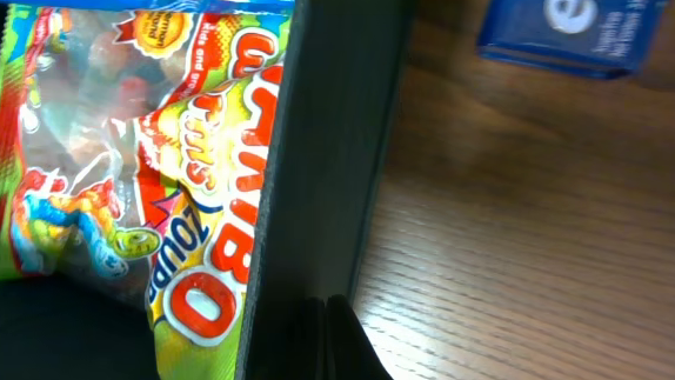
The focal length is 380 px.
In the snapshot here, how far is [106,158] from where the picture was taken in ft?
0.448

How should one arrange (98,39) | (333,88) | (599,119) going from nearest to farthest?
1. (333,88)
2. (599,119)
3. (98,39)

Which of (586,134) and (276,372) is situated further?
(586,134)

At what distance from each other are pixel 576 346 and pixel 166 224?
0.471ft

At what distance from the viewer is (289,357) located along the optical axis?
0.067 metres

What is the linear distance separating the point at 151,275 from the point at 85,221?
0.121 ft

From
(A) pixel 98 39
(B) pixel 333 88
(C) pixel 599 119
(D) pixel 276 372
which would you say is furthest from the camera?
(A) pixel 98 39

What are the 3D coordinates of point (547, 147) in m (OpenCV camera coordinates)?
(0.066, -0.013, 0.122)

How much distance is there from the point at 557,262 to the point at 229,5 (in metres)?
0.134

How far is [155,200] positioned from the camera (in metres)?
0.133

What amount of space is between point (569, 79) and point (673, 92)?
26 millimetres

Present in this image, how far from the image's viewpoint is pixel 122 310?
151 millimetres

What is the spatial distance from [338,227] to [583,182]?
0.077 meters

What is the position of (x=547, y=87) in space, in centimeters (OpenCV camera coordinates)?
(6.5, -3.2, 11.9)

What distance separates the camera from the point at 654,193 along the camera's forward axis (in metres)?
0.115

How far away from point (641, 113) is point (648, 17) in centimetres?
3.1

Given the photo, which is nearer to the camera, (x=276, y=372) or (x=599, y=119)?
(x=276, y=372)

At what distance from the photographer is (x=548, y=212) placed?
124mm

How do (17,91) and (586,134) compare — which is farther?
(17,91)

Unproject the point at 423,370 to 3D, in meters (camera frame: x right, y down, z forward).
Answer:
(0.032, 0.066, 0.143)

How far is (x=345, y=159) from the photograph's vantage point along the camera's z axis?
102mm

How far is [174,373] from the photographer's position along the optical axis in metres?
0.122

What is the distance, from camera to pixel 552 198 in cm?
12.3
